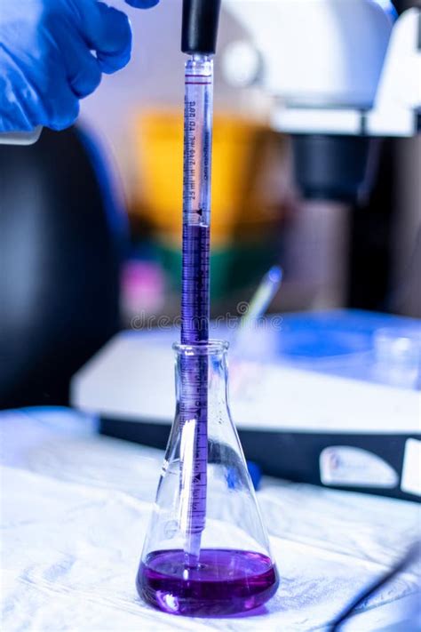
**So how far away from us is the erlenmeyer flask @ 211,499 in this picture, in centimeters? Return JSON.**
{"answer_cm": 78.8}

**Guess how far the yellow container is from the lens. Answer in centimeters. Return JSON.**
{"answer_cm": 194.2}

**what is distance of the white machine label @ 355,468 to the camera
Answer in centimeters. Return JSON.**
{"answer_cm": 98.7}

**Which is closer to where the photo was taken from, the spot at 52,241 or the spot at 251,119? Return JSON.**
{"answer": "spot at 52,241"}

